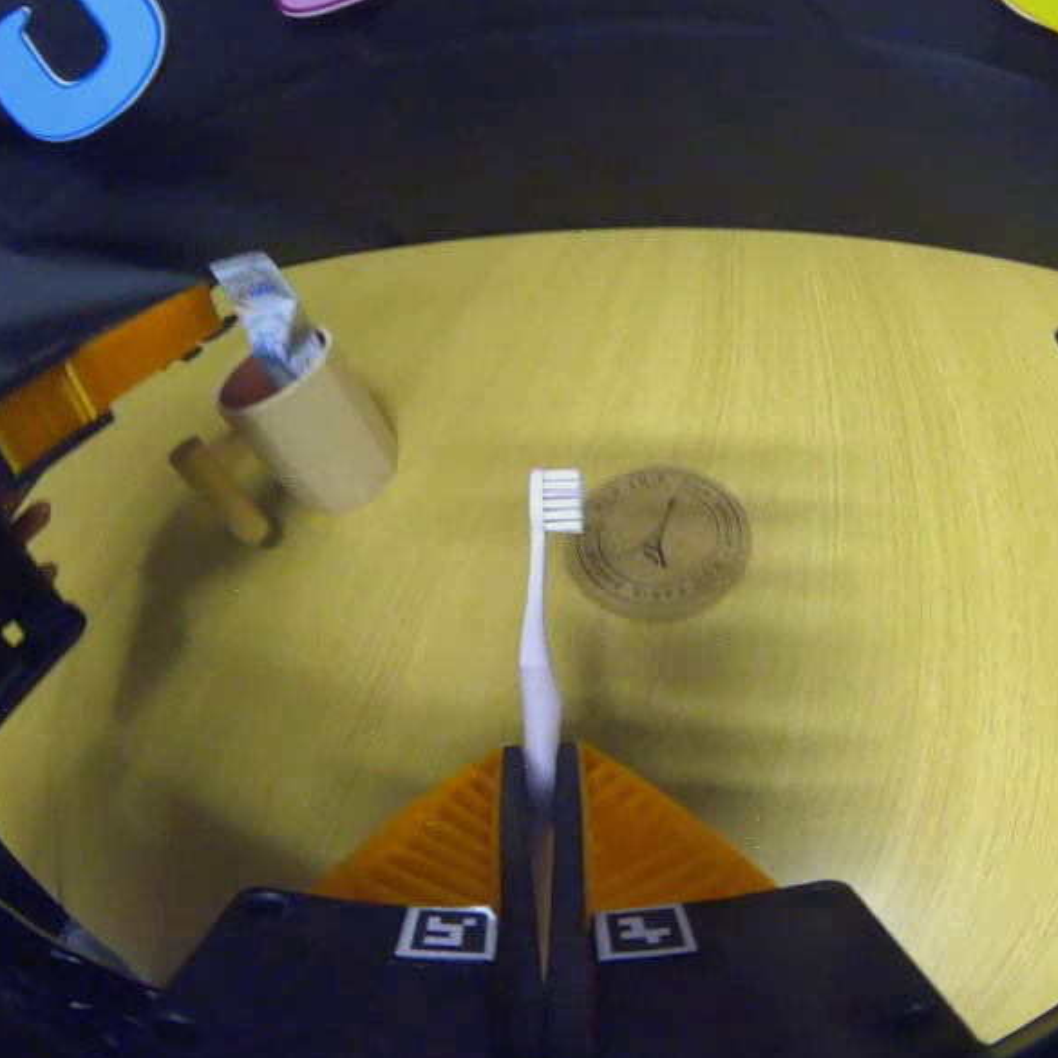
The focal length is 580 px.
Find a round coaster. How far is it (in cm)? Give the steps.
Pixel: (662, 543)
Opposite edges: (576, 542), (749, 542)
Span in the image = 749 - 576 = 173 px
Physical span: about 8.9 cm
Distance from the camera = focal length * physical span / span in the image = 580 * 8.9 / 173 = 29.8 cm
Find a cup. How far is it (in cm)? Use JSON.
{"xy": [315, 425], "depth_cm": 30.5}
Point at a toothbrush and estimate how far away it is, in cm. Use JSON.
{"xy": [539, 702], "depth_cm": 14.5}
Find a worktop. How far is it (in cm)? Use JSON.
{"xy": [894, 651], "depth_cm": 21.3}
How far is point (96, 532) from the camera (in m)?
0.435
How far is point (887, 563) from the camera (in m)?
0.241
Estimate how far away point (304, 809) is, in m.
0.236
